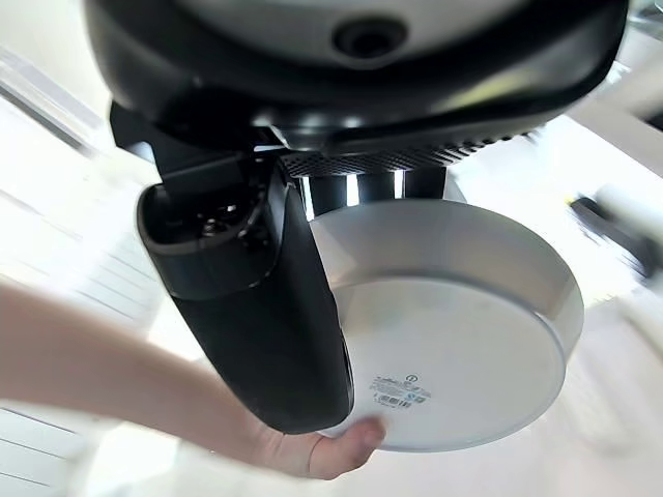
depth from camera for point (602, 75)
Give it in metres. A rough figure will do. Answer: ~0.05 metres.
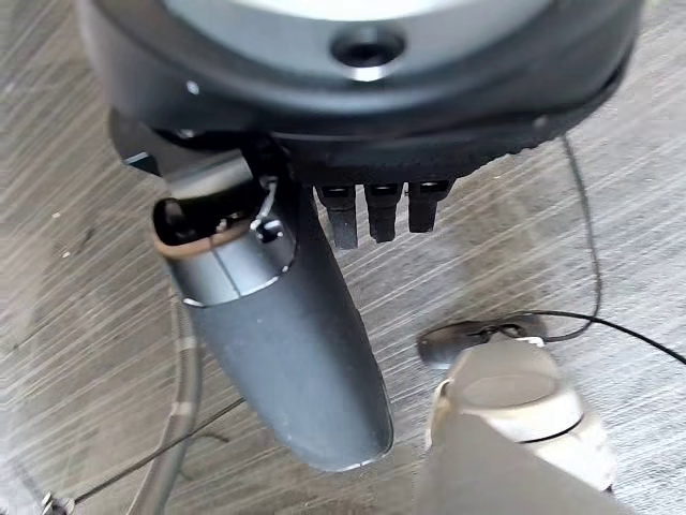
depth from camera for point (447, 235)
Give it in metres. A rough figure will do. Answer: ~0.54 metres.
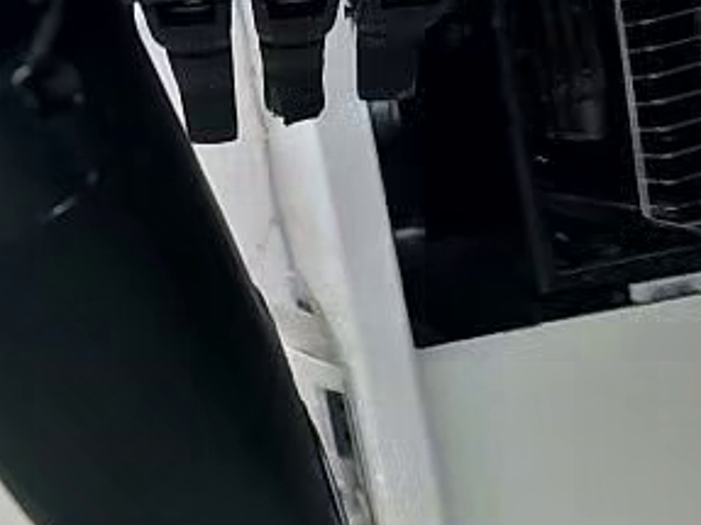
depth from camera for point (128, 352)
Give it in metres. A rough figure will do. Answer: ~0.07 metres.
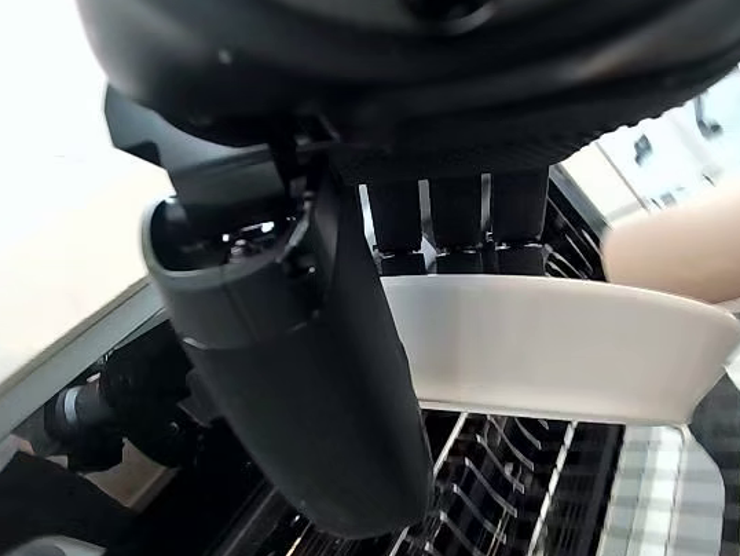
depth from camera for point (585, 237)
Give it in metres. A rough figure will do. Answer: ~0.45 metres.
